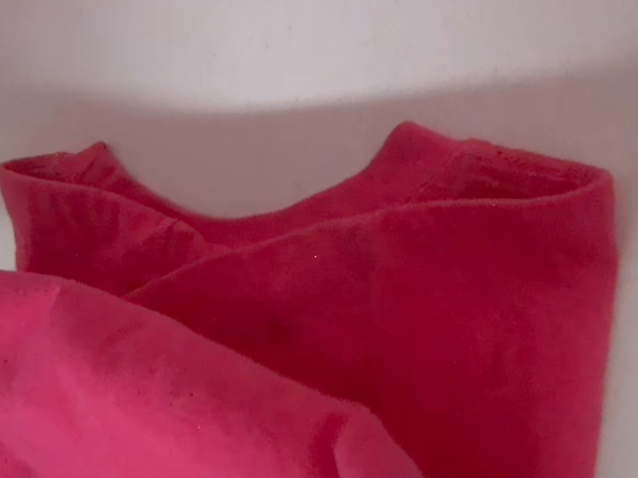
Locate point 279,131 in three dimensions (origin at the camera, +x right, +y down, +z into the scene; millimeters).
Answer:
(-13, -37, 218)

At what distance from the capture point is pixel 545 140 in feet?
0.543

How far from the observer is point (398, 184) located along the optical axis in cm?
18.5

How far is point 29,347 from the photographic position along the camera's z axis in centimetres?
19.7

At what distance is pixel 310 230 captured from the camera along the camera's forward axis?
0.196 meters

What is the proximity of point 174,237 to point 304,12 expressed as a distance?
9.1 cm

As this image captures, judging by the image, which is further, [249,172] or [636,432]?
[249,172]

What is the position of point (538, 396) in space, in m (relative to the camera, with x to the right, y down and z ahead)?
(0.060, 0.039, 0.160)

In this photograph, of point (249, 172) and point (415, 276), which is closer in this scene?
point (415, 276)

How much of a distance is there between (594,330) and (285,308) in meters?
0.093

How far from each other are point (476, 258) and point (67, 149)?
20.0 centimetres

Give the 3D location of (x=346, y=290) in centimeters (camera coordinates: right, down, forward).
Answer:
(0.9, 1.4, 18.8)

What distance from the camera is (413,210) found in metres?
0.175

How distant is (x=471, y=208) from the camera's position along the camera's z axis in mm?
167

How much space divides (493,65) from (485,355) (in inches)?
3.13

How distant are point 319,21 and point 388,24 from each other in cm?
2.8

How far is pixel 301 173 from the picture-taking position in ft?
0.694

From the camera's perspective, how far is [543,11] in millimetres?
166

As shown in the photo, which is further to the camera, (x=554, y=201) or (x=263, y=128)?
(x=263, y=128)

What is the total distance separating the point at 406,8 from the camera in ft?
0.625

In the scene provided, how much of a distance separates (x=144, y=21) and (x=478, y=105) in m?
0.154
